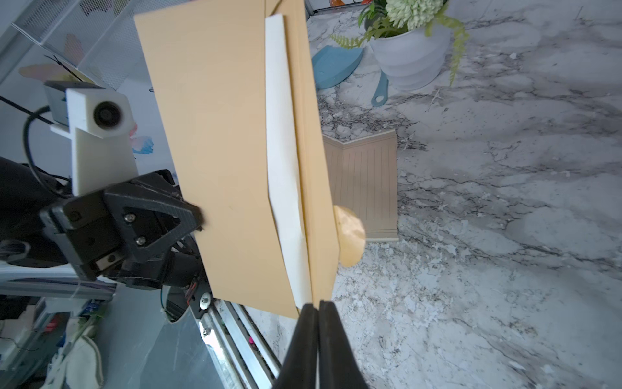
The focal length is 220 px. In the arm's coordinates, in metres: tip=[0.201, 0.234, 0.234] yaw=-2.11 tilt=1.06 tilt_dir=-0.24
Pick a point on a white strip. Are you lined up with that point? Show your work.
White strip: at (284, 169)
Where the gripper would land, going straight down: (399, 325)
Gap right in the picture ≈ -0.010 m
Gap up in the picture ≈ 0.067 m
Picture right, in the arm's axes = (cos(yaw), sin(yaw)) = (cos(-2.11), sin(-2.11)) = (-0.513, -0.858)
Picture up, in the arm's axes = (-sin(yaw), cos(yaw)) = (0.858, -0.513)
Move = gap right * picture right + gap up * picture up = -0.010 * (-0.513, -0.858) + 0.067 * (0.858, -0.513) = (0.063, -0.026) m
Goal = tip + move = (0.201, 0.234) + (0.063, -0.026) = (0.264, 0.208) m
Distance to move = sqrt(0.063^2 + (-0.026)^2) = 0.068 m
Lined up (within 0.02 m)? 0.068 >= 0.02, so no
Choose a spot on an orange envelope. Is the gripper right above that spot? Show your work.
Orange envelope: at (215, 151)
Where the gripper would land, going straight down: (399, 325)
Gap right in the picture ≈ -0.057 m
Gap up in the picture ≈ 0.088 m
Picture right, in the arm's axes = (cos(yaw), sin(yaw)) = (cos(-2.11), sin(-2.11)) = (-0.513, -0.858)
Picture up, in the arm's axes = (-sin(yaw), cos(yaw)) = (0.858, -0.513)
Move = gap right * picture right + gap up * picture up = -0.057 * (-0.513, -0.858) + 0.088 * (0.858, -0.513) = (0.105, 0.004) m
Goal = tip + move = (0.201, 0.234) + (0.105, 0.004) = (0.306, 0.238) m
Distance to move = sqrt(0.105^2 + 0.004^2) = 0.105 m
Lined up (within 0.02 m)? 0.105 >= 0.02, so no
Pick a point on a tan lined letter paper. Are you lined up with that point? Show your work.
Tan lined letter paper: at (367, 188)
Where the gripper would land, going straight down: (399, 325)
Gap right in the picture ≈ -0.016 m
Gap up in the picture ≈ 0.185 m
Picture right, in the arm's axes = (cos(yaw), sin(yaw)) = (cos(-2.11), sin(-2.11)) = (-0.513, -0.858)
Picture up, in the arm's axes = (-sin(yaw), cos(yaw)) = (0.858, -0.513)
Move = gap right * picture right + gap up * picture up = -0.016 * (-0.513, -0.858) + 0.185 * (0.858, -0.513) = (0.167, -0.081) m
Goal = tip + move = (0.201, 0.234) + (0.167, -0.081) = (0.368, 0.153) m
Distance to move = sqrt(0.167^2 + (-0.081)^2) = 0.186 m
Lined up (within 0.02 m)? 0.186 >= 0.02, so no
